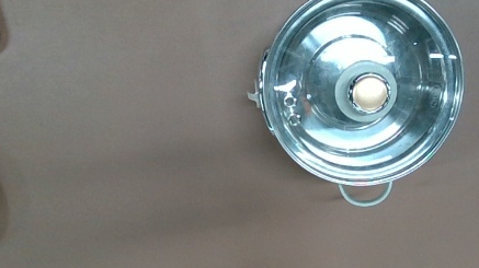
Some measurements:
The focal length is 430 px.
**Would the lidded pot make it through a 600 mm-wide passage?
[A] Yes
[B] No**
A

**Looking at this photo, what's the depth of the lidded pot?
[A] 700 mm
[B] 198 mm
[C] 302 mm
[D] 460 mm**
D

